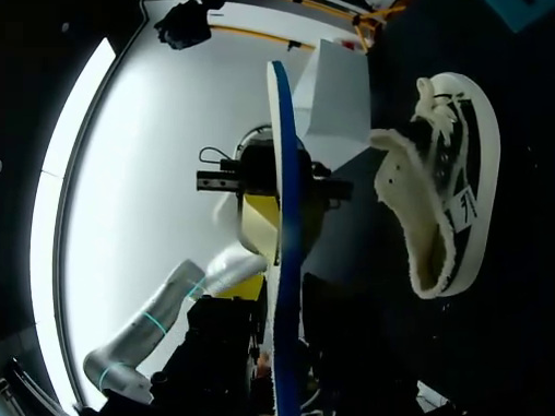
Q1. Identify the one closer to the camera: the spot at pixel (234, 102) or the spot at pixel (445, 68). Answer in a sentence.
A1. That's the spot at pixel (445, 68).

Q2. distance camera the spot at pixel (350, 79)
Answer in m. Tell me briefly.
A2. 0.47 m, roughly.

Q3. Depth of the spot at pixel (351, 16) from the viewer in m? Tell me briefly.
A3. Somewhere near 1.48 m.

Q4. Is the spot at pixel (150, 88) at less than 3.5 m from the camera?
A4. yep

